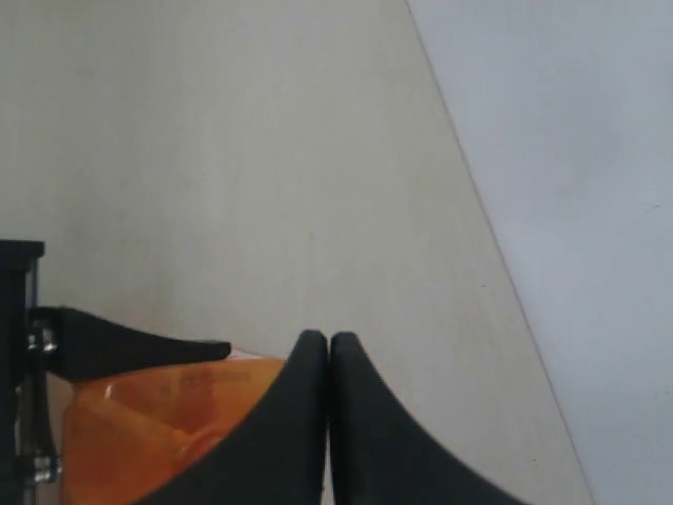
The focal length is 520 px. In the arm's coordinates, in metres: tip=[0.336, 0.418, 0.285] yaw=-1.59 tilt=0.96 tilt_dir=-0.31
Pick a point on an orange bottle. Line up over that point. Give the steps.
Orange bottle: pixel (167, 421)
Going straight down, the gripper lands at: (171, 475)
Gap right in the picture ≈ -0.027 m
Gap up in the picture ≈ -0.003 m
Picture right, in the arm's axes = (cos(yaw), sin(yaw)) = (cos(-1.59), sin(-1.59)) = (-0.019, -1.000)
Picture up, in the arm's axes = (-sin(yaw), cos(yaw)) = (1.000, -0.019)
Move = gap right × picture right + gap up × picture up = -0.027 × (-0.019, -1.000) + (-0.003) × (1.000, -0.019) = (-0.002, 0.027) m
New position = tip + move = (0.336, 0.418) + (-0.002, 0.027) = (0.334, 0.445) m
Distance to move = √((-0.002)² + 0.027²) = 0.027 m
Lined up to begin with (within 0.02 m)? 0.027 ≥ 0.02, so no
